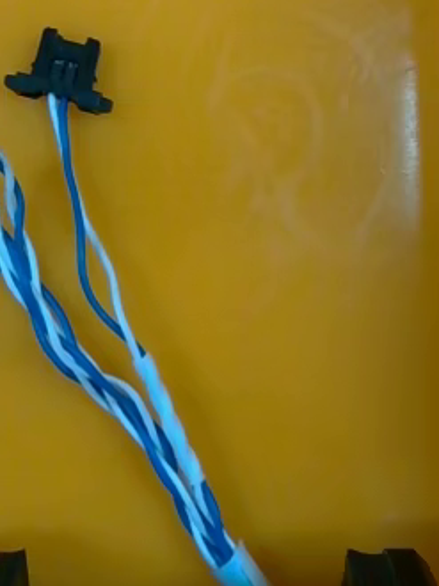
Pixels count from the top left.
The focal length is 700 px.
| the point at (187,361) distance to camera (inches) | 4.3 |
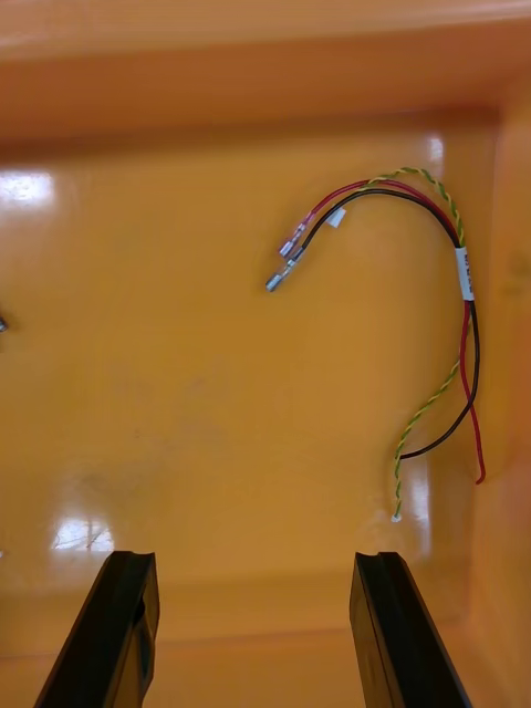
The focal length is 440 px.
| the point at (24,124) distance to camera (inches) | 6.4 |
